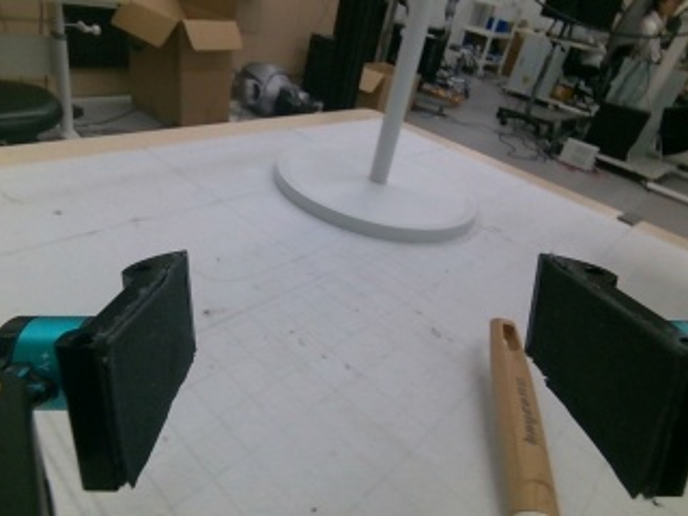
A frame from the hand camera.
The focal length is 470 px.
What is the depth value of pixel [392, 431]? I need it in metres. roughly 0.24m
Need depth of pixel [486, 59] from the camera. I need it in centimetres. roughly 467cm
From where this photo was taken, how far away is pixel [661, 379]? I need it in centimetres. roughly 7cm
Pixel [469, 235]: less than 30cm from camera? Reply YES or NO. NO
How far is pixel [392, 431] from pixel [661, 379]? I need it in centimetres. roughly 18cm
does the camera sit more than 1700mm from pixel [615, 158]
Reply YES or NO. YES
